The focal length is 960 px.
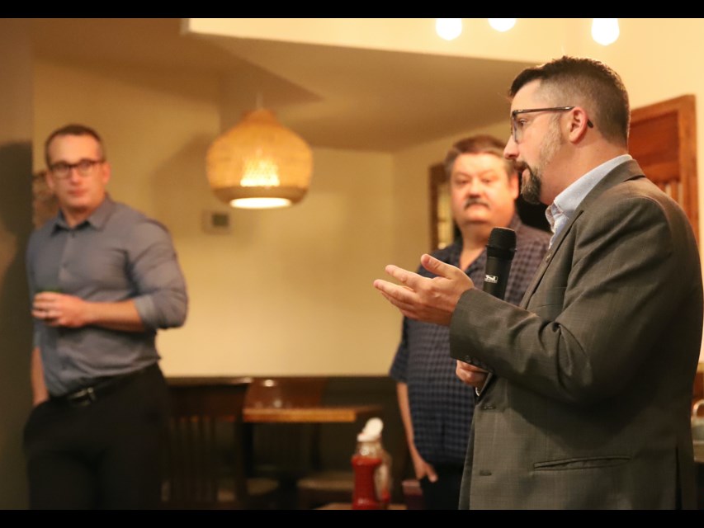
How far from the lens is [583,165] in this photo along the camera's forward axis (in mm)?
1595

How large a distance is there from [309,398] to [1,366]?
6.16 ft

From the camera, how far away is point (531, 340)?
4.67 feet

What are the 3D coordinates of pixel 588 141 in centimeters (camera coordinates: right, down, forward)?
(39, -20, 159)

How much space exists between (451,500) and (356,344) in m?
4.33

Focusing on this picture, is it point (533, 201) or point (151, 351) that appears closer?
point (533, 201)

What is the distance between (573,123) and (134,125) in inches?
190

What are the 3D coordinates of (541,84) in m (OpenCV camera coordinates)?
(0.32, -0.31, 1.63)

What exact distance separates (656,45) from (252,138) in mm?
2002

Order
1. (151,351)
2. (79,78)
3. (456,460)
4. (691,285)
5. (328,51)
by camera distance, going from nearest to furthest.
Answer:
(691,285)
(456,460)
(151,351)
(328,51)
(79,78)

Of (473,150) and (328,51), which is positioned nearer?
(473,150)

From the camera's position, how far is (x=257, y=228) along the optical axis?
6.62 metres

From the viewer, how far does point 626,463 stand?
1449mm

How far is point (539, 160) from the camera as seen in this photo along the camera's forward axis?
5.31 ft

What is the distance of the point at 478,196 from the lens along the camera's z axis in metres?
2.73

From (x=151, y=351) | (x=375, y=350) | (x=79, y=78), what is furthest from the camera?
(x=375, y=350)

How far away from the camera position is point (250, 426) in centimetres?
533

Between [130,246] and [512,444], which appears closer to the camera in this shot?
[512,444]

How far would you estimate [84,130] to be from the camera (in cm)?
315

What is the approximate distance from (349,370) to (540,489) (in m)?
5.51

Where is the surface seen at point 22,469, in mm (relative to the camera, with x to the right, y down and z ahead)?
(-1194, 747, 3508)

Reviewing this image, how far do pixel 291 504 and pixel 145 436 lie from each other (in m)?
2.40

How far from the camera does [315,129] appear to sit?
20.7ft
